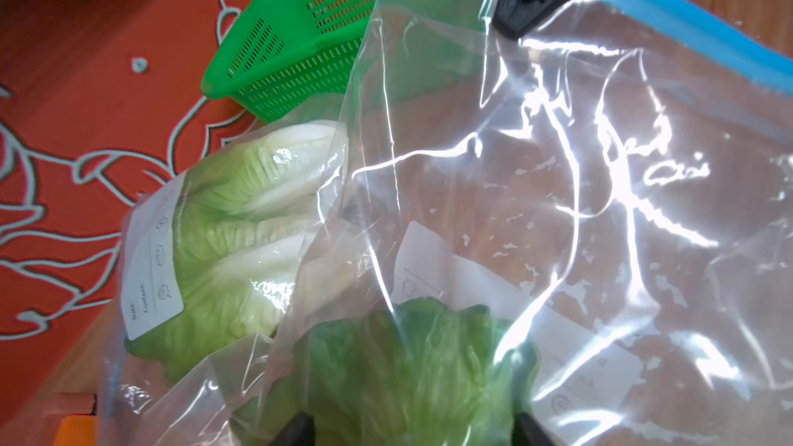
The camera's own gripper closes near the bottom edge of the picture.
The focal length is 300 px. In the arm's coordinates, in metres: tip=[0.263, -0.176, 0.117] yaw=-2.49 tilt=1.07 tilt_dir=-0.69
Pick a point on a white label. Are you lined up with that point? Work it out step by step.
White label: at (152, 303)
Spot straight below the gripper: (482, 440)
Offset right in the picture ≈ -0.195 m
Offset up in the picture ≈ 0.076 m
Picture right, in the arm's axes = (cos(yaw), sin(yaw)) = (cos(-2.49), sin(-2.49)) = (-0.795, -0.606)
Picture up, in the arm's axes = (-sin(yaw), cos(yaw)) = (0.606, -0.795)
Move = offset right * picture right + offset up * picture up = -0.195 * (-0.795, -0.606) + 0.076 * (0.606, -0.795) = (0.201, 0.058) m
New position = tip + move = (0.263, -0.176) + (0.201, 0.058) = (0.464, -0.118) m
Length of the move = sqrt(0.201^2 + 0.058^2) = 0.209 m
Lined up (within 0.02 m)? 0.209 >= 0.02, so no
